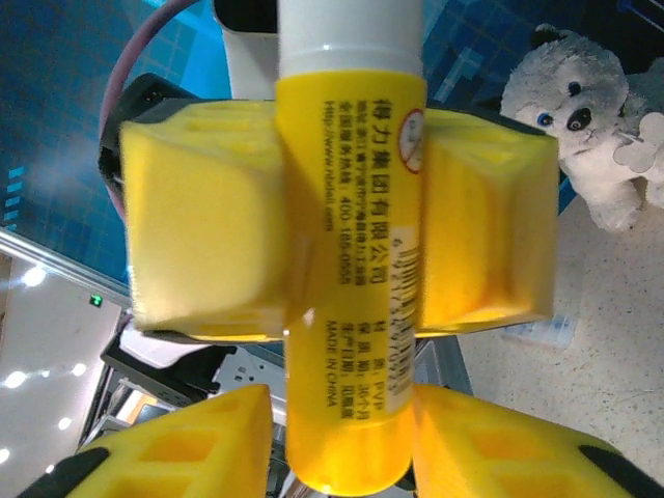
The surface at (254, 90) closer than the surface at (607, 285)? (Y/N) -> Y
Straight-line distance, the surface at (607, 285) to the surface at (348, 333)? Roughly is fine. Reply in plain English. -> That's roughly 20 inches.
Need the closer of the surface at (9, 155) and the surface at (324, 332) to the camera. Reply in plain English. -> The surface at (324, 332) is in front.
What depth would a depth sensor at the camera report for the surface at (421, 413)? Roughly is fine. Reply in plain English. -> It's roughly 3 inches from the lens.
